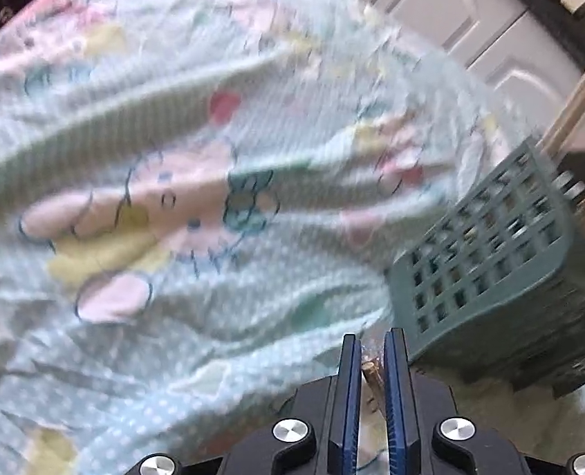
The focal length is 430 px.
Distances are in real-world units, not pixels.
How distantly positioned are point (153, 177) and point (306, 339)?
0.11 metres

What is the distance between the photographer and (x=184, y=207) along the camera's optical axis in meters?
0.21

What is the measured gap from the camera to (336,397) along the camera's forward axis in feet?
0.31

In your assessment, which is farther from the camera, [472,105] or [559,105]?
[559,105]

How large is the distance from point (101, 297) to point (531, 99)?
873 millimetres

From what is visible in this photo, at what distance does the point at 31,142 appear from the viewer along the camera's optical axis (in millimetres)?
175

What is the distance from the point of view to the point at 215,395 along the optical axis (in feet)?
0.49

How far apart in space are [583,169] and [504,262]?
0.08 m

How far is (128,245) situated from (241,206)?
0.07 m

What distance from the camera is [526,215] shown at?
16.5 centimetres

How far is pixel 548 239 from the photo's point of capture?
0.15m

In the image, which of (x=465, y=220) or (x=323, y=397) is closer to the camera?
(x=323, y=397)

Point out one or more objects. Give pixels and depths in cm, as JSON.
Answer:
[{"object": "green lattice basket", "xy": [478, 251], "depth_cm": 18.7}]

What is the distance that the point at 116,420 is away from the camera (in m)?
0.14

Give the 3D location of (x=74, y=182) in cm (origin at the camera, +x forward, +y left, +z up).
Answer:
(18.4, 10.5, 2.6)

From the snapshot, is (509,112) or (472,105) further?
(509,112)

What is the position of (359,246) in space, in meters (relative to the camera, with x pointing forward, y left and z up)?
(0.250, -0.039, -0.005)

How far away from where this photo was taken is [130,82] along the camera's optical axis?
22.9 cm
